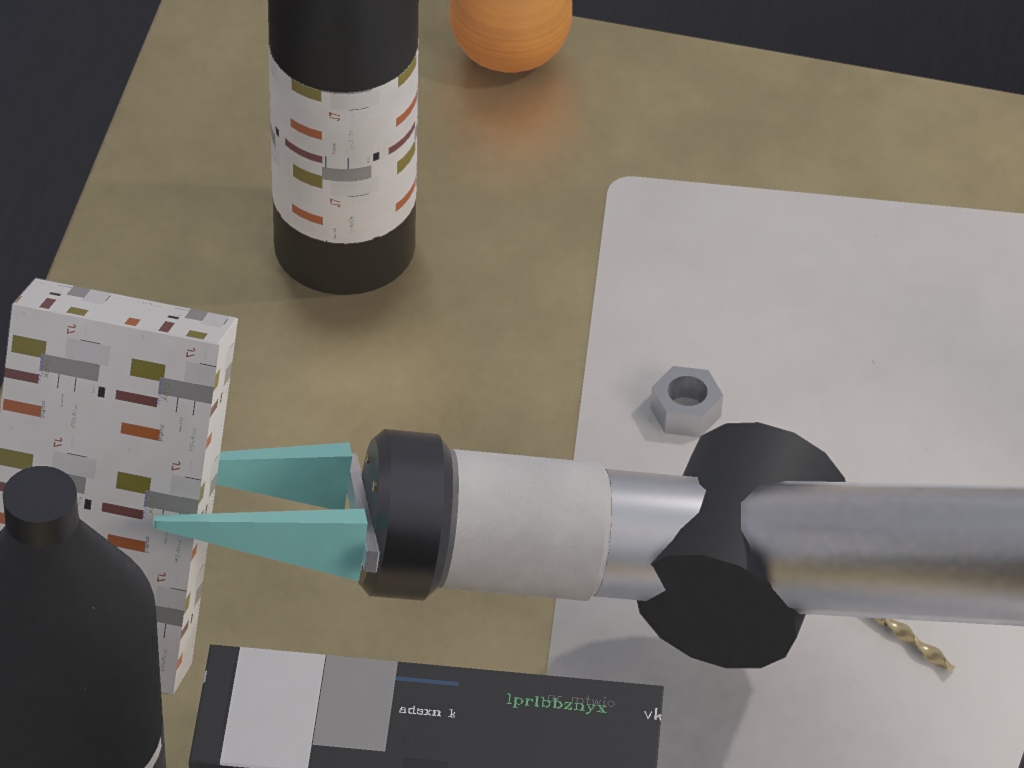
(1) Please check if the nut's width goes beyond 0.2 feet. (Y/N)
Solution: N.
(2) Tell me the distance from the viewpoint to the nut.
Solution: Somewhere near 6.8 feet.
